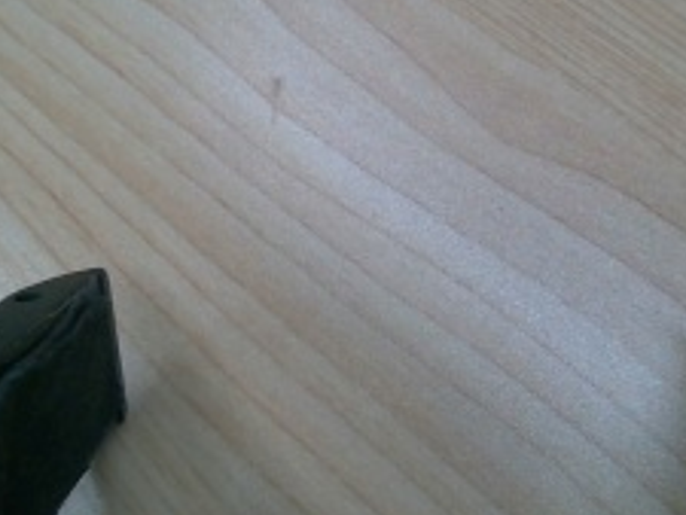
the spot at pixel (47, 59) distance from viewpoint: 13 cm.
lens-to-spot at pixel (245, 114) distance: 12 cm.
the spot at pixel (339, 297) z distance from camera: 11 cm.
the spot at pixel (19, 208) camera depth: 11 cm.
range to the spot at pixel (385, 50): 12 cm.
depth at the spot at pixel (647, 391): 10 cm.
